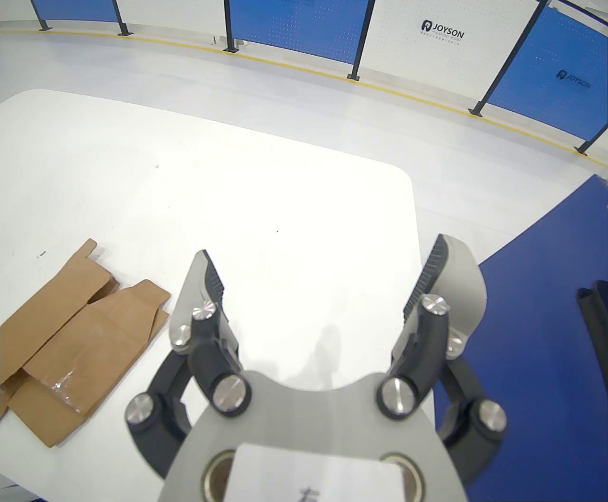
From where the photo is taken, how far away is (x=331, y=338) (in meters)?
0.27

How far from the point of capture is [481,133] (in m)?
2.40

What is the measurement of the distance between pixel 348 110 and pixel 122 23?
302.2 centimetres

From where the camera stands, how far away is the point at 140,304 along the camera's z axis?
24.9 centimetres

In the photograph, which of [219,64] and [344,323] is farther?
[219,64]

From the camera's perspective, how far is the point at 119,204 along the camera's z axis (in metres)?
0.33

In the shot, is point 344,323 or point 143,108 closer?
point 344,323

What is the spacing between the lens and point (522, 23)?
186.0cm

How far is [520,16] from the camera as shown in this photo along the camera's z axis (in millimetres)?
1829

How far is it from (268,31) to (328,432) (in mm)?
3334

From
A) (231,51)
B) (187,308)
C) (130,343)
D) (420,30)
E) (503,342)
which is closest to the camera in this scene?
(187,308)

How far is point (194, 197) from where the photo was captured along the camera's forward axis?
36.5cm

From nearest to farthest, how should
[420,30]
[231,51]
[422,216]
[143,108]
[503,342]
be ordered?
1. [503,342]
2. [143,108]
3. [422,216]
4. [420,30]
5. [231,51]

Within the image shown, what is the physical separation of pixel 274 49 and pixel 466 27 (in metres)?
1.97

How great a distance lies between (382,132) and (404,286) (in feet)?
6.66

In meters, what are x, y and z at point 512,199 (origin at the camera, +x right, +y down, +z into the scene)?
(1.601, -0.298, 1.795)

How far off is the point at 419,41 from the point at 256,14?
1.72m

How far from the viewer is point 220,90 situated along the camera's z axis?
1972mm

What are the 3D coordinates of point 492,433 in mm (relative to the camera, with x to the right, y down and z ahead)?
(49, 53, 57)

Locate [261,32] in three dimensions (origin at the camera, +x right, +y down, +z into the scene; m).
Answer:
(-0.577, -2.277, 2.432)

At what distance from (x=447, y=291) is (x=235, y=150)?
465mm

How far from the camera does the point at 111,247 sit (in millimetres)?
288

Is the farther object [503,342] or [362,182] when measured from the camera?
[362,182]
